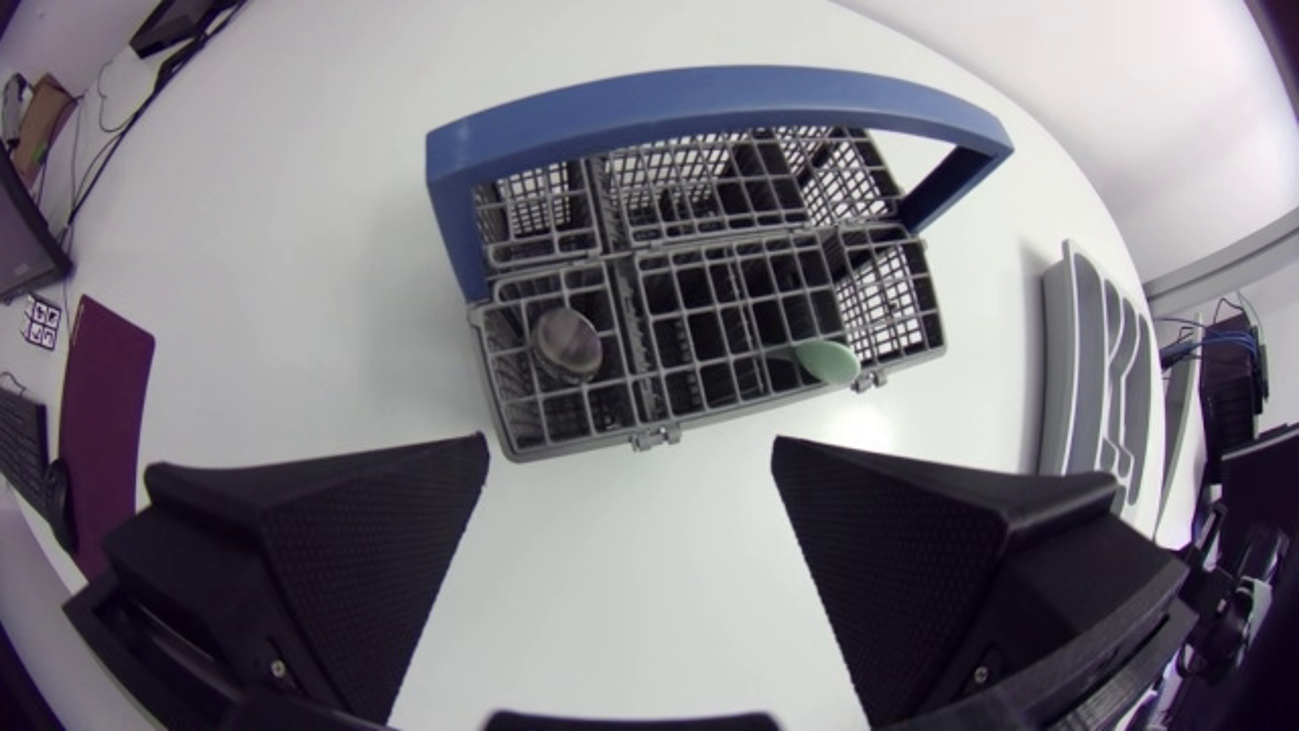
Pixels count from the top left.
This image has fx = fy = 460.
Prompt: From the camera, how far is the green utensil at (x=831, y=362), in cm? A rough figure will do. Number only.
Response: 16

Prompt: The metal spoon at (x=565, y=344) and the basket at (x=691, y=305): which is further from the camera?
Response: basket

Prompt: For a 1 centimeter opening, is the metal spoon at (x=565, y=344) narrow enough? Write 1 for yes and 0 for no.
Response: 0

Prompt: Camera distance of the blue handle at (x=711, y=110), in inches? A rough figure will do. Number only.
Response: 4

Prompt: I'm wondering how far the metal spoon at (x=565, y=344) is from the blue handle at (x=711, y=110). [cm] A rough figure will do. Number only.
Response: 10

